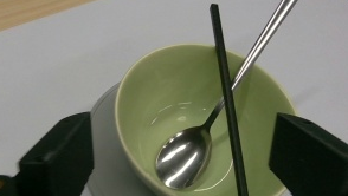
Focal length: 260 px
(1) Need the closer of the pale green bowl at (187, 96) and the metal spoon at (183, 157) to the camera.
Solution: metal spoon
(2) The black chopstick at (231, 123) — depth, in m? Just the number.
Solution: 0.156
(3) What's the distance from my viewpoint to pixel (198, 151), in m? Just the number.
Solution: 0.184
(4) So how far away from us is pixel (72, 2) in this picture, in m? Just the number.
Solution: 0.334
(5) distance from camera to the grey saucer at (113, 192), in m? Just the number.
Solution: 0.185
